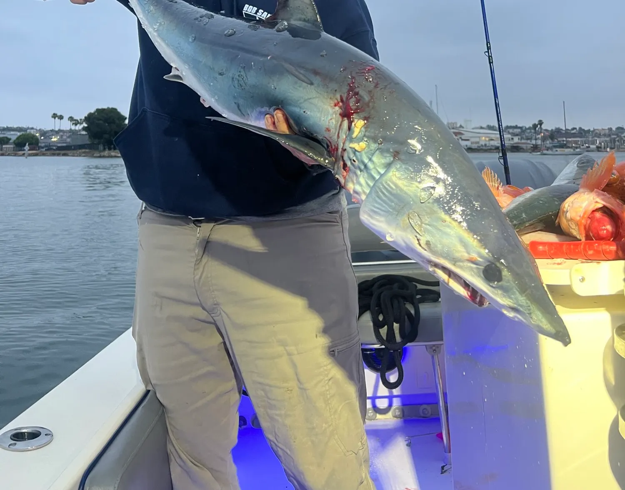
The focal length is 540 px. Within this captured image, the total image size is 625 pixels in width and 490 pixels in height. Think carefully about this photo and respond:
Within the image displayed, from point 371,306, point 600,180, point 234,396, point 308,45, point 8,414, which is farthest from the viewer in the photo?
point 8,414

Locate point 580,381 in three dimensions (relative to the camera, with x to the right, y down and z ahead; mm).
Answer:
(640, 326, 1283)

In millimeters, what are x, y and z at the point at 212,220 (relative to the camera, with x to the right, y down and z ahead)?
(-310, -76, 1668)

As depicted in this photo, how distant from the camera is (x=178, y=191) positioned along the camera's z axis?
1603mm

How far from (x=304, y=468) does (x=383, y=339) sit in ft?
3.82

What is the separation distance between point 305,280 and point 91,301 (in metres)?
8.95

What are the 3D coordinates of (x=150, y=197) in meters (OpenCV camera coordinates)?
(-0.51, -0.15, 1.69)

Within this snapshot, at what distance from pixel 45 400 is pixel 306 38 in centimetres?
175

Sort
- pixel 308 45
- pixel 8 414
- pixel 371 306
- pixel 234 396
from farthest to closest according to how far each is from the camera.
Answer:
pixel 8 414
pixel 371 306
pixel 234 396
pixel 308 45

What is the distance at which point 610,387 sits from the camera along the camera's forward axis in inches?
50.6

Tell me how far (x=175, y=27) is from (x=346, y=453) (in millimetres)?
1346

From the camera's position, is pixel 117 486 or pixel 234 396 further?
pixel 234 396

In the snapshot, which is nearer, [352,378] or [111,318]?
[352,378]

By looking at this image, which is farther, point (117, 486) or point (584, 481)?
point (117, 486)

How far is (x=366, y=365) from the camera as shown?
3.08 metres

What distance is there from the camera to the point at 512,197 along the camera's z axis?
1.99m

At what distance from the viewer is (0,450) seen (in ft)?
5.68

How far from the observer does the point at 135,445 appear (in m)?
1.71

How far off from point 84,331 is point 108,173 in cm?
3466

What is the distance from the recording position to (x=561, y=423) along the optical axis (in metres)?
1.29

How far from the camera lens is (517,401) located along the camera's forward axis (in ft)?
4.69

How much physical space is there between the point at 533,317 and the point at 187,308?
3.71ft

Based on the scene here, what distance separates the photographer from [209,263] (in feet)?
5.41
